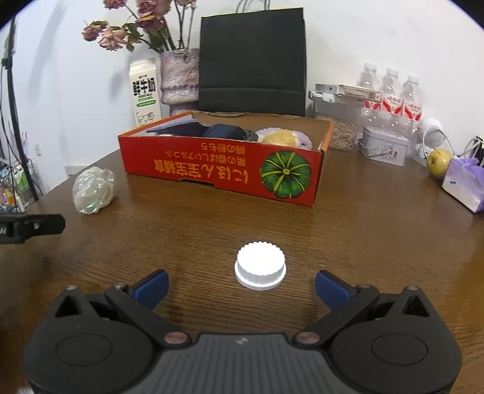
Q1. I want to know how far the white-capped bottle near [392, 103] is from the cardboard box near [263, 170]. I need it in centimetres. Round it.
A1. Estimated: 43 cm.

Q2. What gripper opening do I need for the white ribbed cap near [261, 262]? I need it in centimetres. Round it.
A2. Looks like 4 cm.

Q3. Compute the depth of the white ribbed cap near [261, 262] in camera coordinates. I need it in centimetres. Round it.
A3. 17 cm, roughly.

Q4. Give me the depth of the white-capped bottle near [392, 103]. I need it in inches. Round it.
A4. Somewhere near 16 in.

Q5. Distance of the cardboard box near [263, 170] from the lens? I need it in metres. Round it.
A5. Somewhere near 0.26 m.

